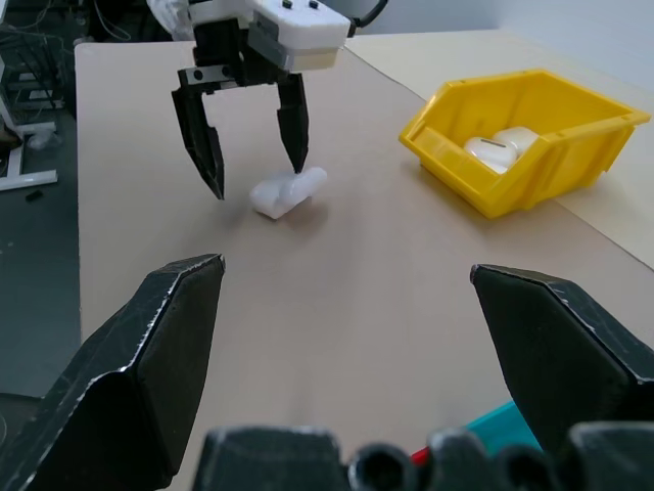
Q1. Is the breadth of the case smaller than 5.9 cm? Return a boolean.
A1. true

Q2. Looking at this picture, how long is the case? Measure in centimetres. Just the number.
A2. 6.2

Q3. what depth is the bin at
Measure in centimetres. Just the number.
A3. 39.3

